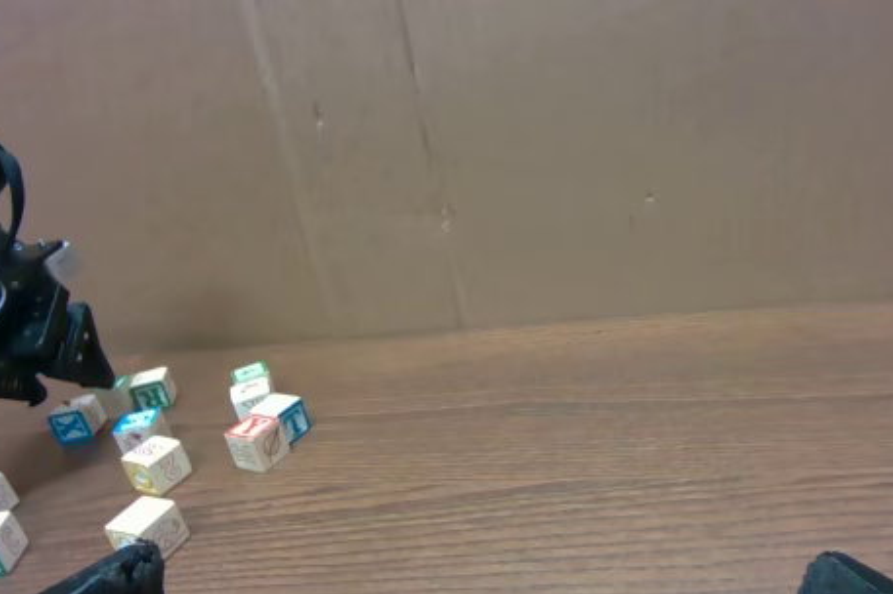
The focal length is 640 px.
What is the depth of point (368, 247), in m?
0.635
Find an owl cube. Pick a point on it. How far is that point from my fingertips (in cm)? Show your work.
Where the fingertips would meet: at (497, 582), depth ~ 9.5 cm
Owl cube: at (255, 438), depth ~ 46.1 cm
Ahead = object depth - fingertip depth = 46.1 - 9.5 = 36.6 cm
Right of the fingertips ~ -17.7 cm
Down from the fingertips ~ 3.0 cm
Distance = sqrt(ahead**2 + right**2 + down**2) = sqrt(36.6**2 + (-17.7)**2 + 3.0**2) = 40.8 cm
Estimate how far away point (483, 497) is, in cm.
40.2
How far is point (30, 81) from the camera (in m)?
0.633
